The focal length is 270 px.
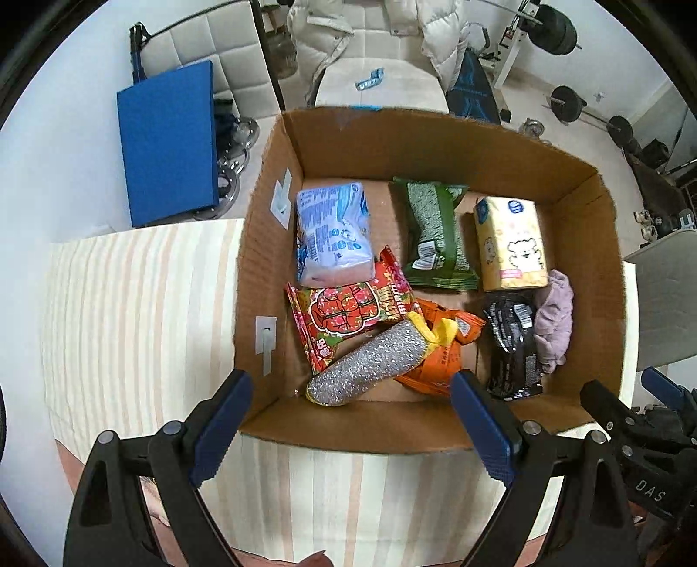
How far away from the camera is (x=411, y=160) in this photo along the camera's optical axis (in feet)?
0.81

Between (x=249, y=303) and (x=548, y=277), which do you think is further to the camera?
(x=548, y=277)

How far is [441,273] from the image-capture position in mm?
236

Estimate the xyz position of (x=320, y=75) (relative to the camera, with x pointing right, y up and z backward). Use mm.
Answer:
(-98, 778, -718)

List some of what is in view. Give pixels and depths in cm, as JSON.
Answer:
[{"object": "pale blue wipes pack", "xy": [333, 236], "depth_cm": 21.6}, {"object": "orange packet", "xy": [440, 362], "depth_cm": 21.3}, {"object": "striped cloth", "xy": [140, 305], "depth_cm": 28.4}, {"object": "cartoon bear", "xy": [514, 247], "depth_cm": 21.8}, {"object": "green packet", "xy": [438, 236], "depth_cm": 22.3}, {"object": "red snack bag", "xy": [349, 316], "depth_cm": 22.5}]

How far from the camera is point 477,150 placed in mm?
213

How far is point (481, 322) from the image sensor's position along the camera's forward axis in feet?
0.78

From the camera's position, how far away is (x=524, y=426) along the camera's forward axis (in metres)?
0.07

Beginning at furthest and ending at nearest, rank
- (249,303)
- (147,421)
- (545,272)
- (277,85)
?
(277,85)
(147,421)
(545,272)
(249,303)

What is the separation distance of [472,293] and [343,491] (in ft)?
0.87

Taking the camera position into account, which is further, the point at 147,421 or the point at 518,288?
the point at 147,421

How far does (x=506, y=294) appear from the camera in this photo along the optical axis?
0.772 ft

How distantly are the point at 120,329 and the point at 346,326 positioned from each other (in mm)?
330

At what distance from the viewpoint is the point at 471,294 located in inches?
10.51

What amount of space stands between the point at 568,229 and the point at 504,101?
152.2cm

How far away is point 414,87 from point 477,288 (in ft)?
2.54

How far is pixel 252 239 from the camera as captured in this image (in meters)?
0.18

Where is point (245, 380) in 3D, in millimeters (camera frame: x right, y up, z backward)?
(-43, -36, -104)
